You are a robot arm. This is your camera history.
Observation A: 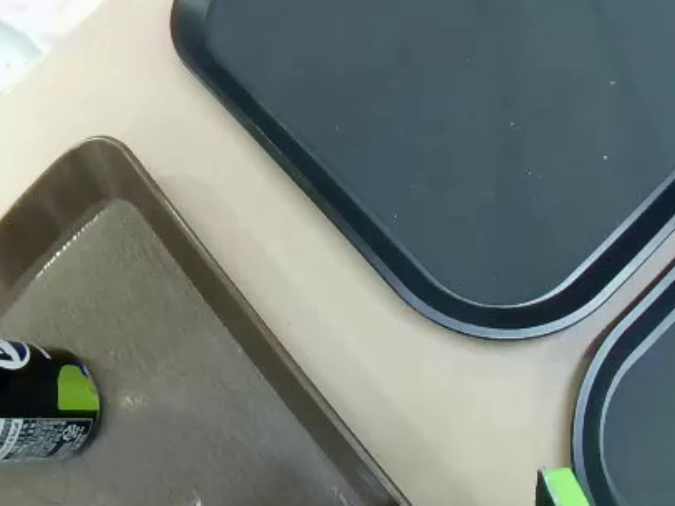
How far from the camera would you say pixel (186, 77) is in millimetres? 294
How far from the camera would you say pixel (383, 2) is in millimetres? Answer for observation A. 284
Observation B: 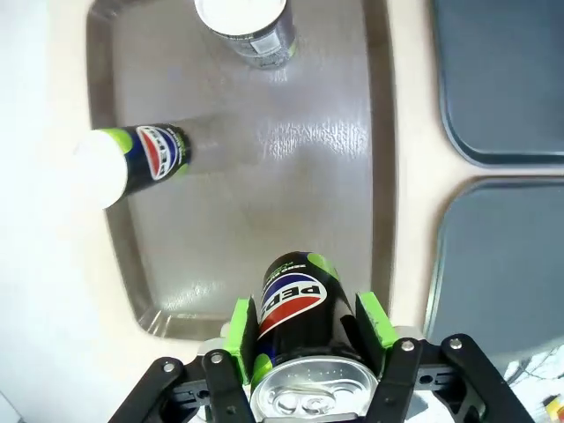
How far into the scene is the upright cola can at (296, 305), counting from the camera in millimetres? 127
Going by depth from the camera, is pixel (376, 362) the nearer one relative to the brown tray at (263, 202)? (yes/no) yes
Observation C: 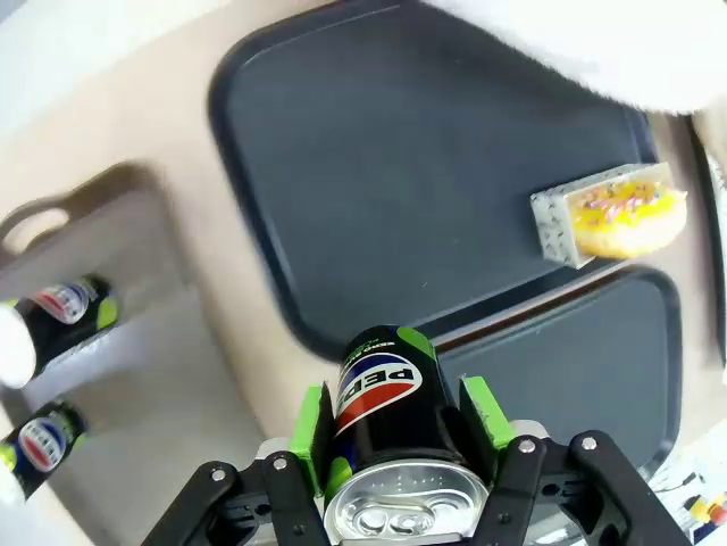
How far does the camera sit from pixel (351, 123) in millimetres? 281
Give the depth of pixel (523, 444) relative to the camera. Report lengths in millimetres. 94
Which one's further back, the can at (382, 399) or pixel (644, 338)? pixel (644, 338)
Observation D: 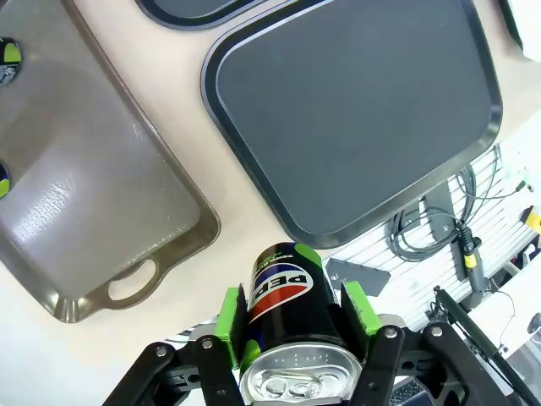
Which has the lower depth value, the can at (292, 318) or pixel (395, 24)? can at (292, 318)
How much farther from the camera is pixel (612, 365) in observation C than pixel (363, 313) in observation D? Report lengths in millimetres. 234
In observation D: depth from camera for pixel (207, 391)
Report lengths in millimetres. 76
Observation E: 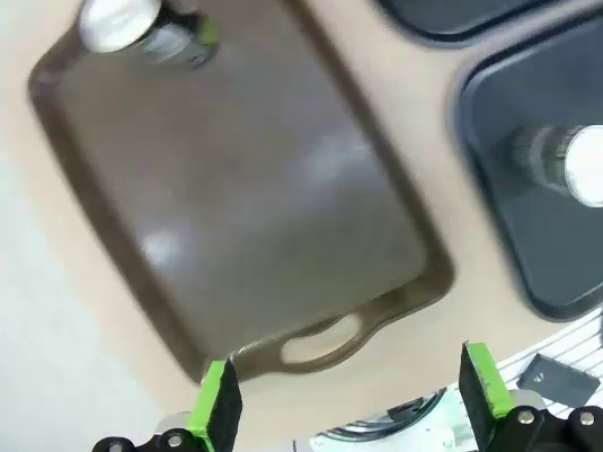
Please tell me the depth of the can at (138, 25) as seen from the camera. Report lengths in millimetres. 220
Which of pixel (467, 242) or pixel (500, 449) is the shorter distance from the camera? pixel (500, 449)
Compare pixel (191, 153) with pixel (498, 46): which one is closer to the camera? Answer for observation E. pixel (498, 46)
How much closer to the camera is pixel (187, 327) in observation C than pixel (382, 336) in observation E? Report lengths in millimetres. 73
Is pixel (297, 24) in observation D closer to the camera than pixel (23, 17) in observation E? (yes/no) yes
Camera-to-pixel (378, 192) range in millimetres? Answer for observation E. 343
